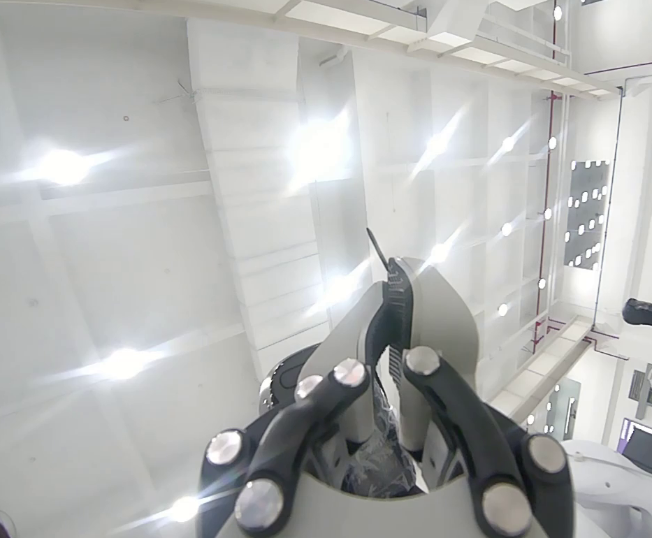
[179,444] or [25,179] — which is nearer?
[25,179]

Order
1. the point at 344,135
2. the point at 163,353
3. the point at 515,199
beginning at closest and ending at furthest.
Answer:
the point at 163,353 < the point at 344,135 < the point at 515,199

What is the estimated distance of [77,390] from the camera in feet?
12.942

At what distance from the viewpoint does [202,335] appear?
465.0 centimetres

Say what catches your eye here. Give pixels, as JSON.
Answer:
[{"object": "thin black strip", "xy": [375, 243]}]

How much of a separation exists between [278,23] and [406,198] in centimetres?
340.2

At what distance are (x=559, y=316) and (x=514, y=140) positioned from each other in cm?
600.9

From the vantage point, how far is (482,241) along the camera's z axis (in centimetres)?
761.6

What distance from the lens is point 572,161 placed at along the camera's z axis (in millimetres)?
9331

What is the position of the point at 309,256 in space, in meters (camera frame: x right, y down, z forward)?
(-0.195, -0.208, 5.076)

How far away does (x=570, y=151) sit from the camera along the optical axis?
9334 mm

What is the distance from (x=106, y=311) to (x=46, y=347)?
680 millimetres

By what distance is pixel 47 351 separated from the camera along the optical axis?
3.796 meters

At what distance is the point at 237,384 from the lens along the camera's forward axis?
4.951 meters

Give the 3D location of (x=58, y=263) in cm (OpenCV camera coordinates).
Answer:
(-286.6, -6.4, 381.7)

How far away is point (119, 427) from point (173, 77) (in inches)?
167.61

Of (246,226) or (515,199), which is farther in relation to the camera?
(515,199)

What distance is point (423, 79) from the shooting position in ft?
19.952
